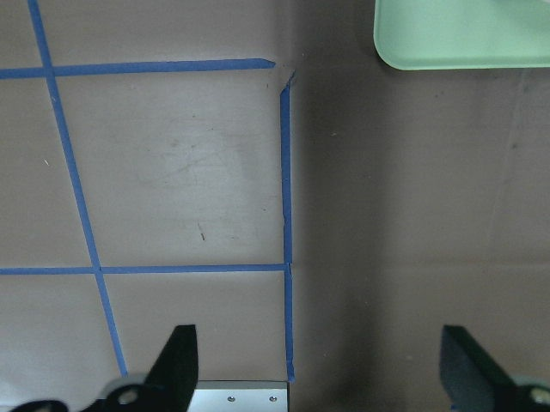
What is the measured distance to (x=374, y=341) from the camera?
531 mm

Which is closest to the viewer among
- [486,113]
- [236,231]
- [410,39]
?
[410,39]

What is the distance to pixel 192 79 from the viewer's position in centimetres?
40.1

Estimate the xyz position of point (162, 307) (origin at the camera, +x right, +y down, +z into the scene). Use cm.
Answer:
(-15.3, 13.2, 51.7)

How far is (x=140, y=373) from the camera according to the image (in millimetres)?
565

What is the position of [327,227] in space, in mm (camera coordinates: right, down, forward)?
(53, 26, 465)

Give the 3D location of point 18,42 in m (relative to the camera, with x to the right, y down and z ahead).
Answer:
(-0.256, -0.158, 0.387)

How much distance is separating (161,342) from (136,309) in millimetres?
60

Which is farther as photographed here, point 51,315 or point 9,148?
point 51,315

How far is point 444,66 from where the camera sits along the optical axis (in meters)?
0.383

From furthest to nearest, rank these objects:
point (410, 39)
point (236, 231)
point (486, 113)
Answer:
1. point (236, 231)
2. point (486, 113)
3. point (410, 39)

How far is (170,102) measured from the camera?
0.411 meters

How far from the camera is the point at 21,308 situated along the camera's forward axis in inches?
20.63

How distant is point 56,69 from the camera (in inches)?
15.67

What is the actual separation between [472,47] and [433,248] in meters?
0.222

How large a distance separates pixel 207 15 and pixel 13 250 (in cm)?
36.5

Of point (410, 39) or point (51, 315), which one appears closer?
point (410, 39)

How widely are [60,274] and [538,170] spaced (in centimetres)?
57.3

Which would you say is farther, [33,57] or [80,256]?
[80,256]

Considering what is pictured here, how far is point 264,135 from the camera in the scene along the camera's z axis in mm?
423

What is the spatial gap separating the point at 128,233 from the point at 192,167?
4.62 inches

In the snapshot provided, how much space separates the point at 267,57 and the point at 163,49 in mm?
101

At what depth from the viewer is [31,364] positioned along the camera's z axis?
0.564 m
